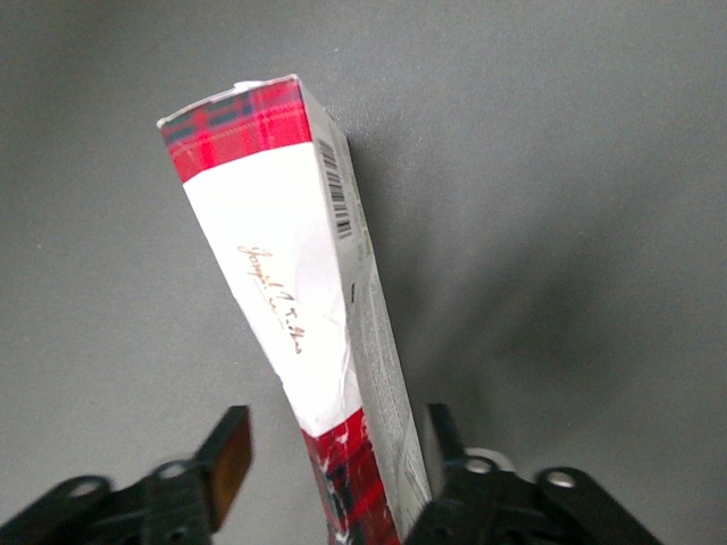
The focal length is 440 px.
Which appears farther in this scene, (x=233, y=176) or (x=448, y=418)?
(x=448, y=418)

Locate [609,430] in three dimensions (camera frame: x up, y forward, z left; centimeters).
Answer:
(-7.7, 22.2, -12.3)

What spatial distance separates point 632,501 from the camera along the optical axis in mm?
226

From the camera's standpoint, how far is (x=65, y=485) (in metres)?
0.102

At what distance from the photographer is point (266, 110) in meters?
0.112

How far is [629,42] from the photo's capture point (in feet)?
0.635

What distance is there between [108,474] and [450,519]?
0.255 metres

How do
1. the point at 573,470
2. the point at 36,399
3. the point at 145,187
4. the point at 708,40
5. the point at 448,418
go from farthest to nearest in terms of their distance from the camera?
the point at 36,399, the point at 145,187, the point at 708,40, the point at 448,418, the point at 573,470

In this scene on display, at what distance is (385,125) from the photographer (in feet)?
0.694

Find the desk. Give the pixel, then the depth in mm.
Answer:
(591, 170), 204 mm

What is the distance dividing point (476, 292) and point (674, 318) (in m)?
0.094

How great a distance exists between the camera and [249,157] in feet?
0.379

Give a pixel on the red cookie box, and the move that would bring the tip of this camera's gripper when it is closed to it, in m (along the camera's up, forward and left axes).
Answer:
[298, 308], offset (0.044, -0.042, 0.007)

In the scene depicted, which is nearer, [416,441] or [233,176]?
[233,176]

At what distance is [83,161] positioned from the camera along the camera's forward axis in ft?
0.764

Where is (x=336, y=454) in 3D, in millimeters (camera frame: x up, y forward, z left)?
(-49, 123, 8)

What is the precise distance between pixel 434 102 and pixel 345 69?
0.045 metres

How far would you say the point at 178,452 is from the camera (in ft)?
0.832

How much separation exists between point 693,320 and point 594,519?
16.4 cm
